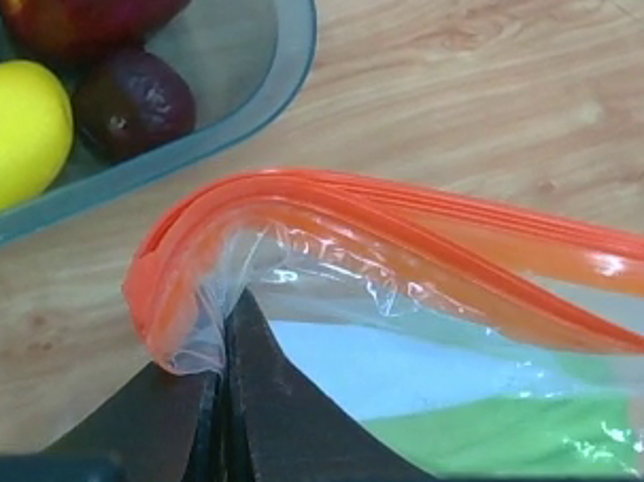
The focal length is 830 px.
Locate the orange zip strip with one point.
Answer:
(598,262)

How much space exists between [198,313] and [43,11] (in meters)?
0.259

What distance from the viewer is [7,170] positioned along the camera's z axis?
11.93 inches

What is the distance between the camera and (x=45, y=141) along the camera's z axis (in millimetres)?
320

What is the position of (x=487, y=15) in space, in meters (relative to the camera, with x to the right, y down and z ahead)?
(0.097, -0.134, 0.497)

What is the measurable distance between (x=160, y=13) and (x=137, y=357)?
15.0 cm

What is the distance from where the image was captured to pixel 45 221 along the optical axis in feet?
0.905

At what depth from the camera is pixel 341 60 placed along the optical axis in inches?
17.55

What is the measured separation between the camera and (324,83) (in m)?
0.436

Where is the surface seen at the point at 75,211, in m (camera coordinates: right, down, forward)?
(-0.086, -0.010, 0.282)

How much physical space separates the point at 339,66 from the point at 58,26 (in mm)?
161

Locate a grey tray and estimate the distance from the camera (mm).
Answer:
(268, 1), 353 mm

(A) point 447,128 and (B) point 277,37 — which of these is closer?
(B) point 277,37

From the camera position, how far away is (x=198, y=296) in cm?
11.9

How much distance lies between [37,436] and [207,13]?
0.691 feet

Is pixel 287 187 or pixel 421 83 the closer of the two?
pixel 287 187

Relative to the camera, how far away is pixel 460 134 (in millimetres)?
454

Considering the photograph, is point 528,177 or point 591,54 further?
point 591,54

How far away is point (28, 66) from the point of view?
0.335m
